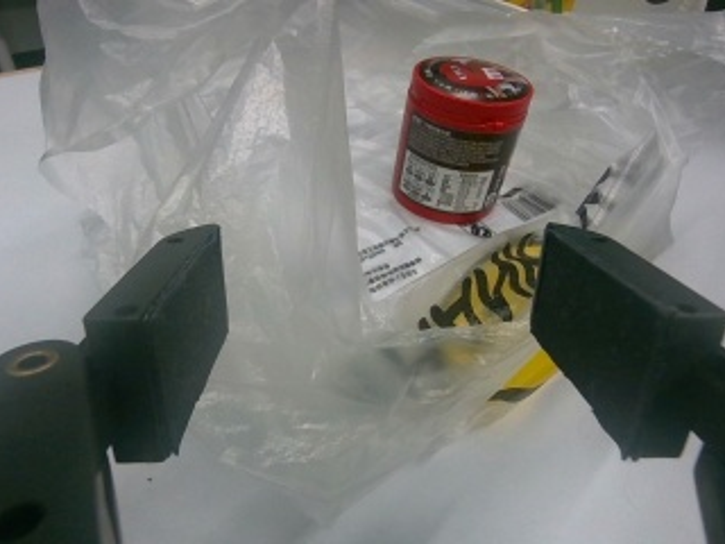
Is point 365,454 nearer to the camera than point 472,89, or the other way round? point 365,454
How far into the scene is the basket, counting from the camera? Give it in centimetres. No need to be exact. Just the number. Basket not visible
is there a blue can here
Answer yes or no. No
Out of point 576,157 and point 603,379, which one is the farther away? point 576,157
